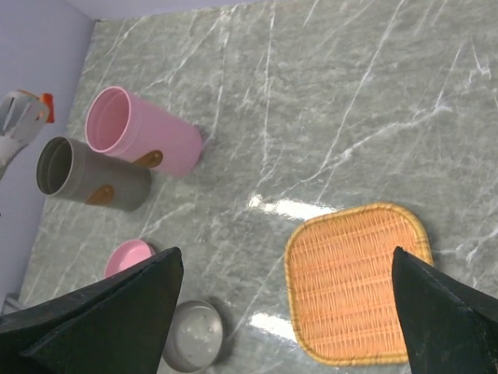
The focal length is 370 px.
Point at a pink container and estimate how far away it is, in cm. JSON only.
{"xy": [128, 129], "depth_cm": 53.6}
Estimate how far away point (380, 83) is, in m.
0.533
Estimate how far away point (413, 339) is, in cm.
12.0
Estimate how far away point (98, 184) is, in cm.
61.9
